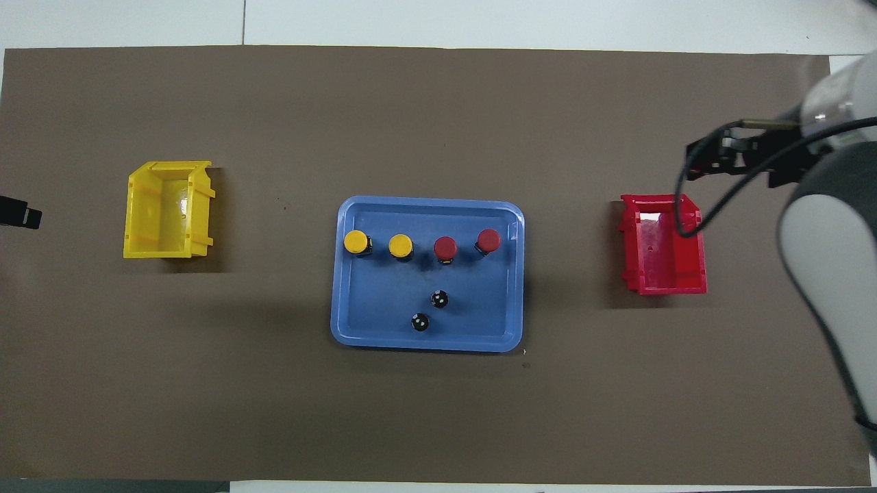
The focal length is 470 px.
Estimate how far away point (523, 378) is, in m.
0.83
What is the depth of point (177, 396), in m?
0.82
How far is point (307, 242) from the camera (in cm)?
85.7
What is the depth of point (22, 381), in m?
0.84
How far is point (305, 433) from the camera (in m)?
0.82
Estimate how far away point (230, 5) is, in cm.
91.4
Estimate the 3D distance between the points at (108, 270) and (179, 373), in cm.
22.9
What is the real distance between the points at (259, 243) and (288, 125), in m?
0.23
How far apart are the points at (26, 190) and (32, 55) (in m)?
0.27
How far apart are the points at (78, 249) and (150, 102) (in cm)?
30.1
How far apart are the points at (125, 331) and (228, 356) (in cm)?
19.4
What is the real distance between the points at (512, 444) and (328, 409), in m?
0.33
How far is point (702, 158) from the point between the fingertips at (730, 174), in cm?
10.5
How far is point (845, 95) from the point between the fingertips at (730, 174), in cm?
23.9
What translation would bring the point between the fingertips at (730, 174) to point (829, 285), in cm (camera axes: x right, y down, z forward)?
-11.9, 10.3, -27.9
